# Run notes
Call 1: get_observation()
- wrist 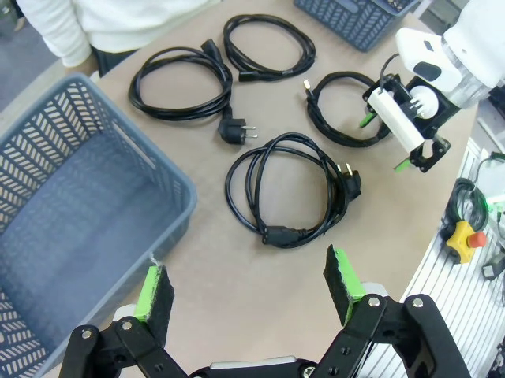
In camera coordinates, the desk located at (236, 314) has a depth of 14 inches.
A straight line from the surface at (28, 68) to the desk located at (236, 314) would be 76 inches long.
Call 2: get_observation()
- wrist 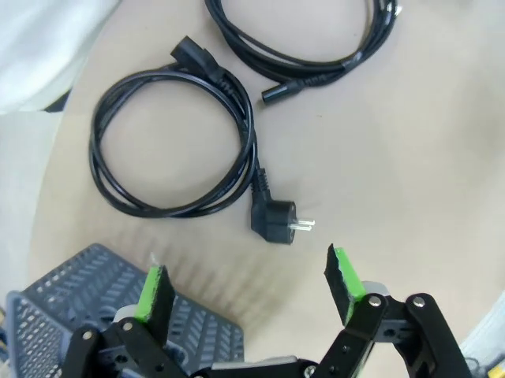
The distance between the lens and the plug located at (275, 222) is 9 inches.
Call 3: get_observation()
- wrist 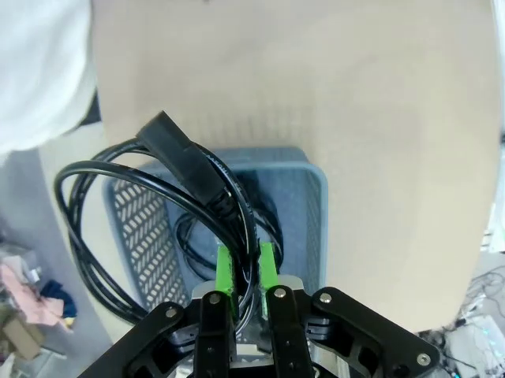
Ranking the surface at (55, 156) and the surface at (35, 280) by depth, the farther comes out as the surface at (35, 280).
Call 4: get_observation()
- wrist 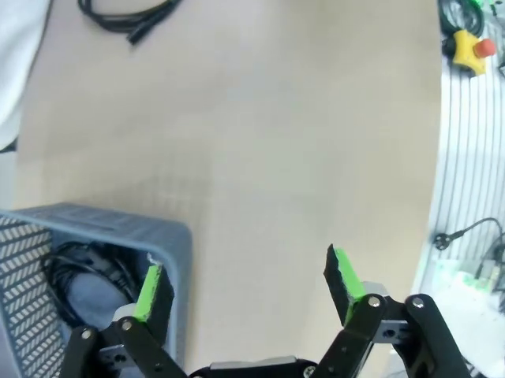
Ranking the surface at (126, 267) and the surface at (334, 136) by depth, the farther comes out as the surface at (334, 136).
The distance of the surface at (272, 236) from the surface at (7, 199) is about 16 inches.
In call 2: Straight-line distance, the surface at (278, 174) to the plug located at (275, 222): 2 inches.
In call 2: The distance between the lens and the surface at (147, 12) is 9 inches.
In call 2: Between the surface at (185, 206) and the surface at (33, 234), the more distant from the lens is the surface at (33, 234).
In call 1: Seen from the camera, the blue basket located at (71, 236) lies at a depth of 13 inches.
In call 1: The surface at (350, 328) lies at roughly 3 inches from the camera.
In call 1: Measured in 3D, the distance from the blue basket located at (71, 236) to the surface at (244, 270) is 9 inches.
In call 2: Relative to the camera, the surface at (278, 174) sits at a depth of 10 inches.
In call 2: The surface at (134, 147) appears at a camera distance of 10 inches.
